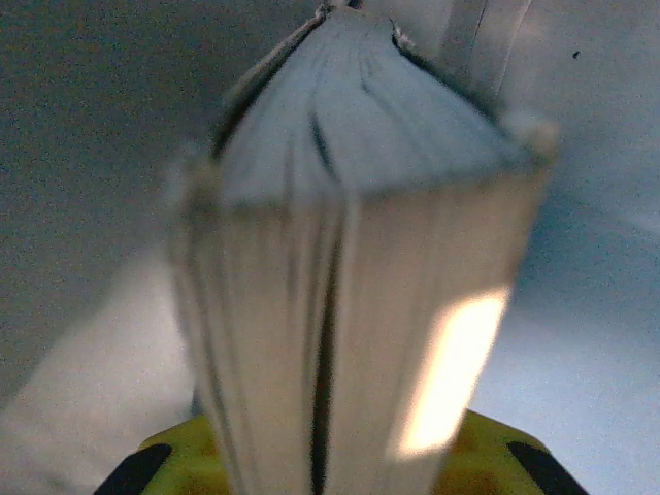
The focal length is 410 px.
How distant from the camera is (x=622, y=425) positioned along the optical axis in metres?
0.18

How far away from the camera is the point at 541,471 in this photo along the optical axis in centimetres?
5.5

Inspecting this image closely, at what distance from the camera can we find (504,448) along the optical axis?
61 millimetres

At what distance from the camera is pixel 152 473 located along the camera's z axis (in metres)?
0.06

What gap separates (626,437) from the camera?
0.18m

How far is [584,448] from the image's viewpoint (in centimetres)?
19.4

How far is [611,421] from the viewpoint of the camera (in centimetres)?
18.4

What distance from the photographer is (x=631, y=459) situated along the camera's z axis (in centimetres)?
17.9

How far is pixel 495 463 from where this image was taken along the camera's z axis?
0.189 feet
